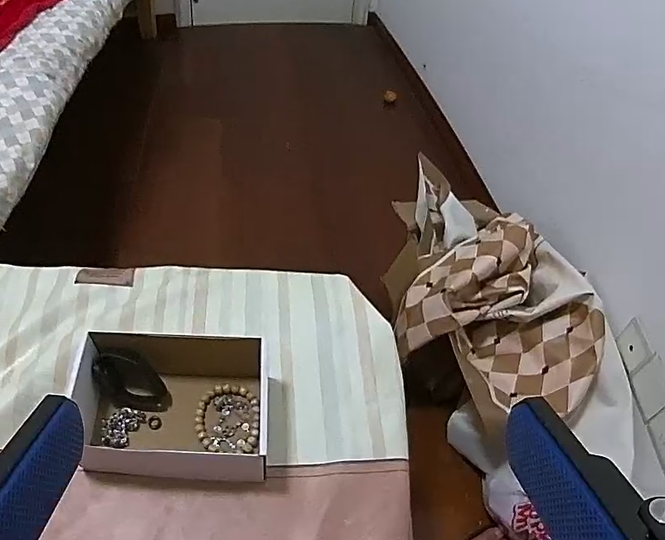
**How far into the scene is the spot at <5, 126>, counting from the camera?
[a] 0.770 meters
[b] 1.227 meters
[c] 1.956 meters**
[a]

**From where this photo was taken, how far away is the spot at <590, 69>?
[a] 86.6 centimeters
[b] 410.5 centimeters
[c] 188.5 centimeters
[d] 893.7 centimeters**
[a]

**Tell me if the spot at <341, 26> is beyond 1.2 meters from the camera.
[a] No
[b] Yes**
[b]

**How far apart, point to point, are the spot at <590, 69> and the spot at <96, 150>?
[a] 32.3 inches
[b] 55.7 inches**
[b]

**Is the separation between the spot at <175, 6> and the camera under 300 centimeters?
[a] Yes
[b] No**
[a]

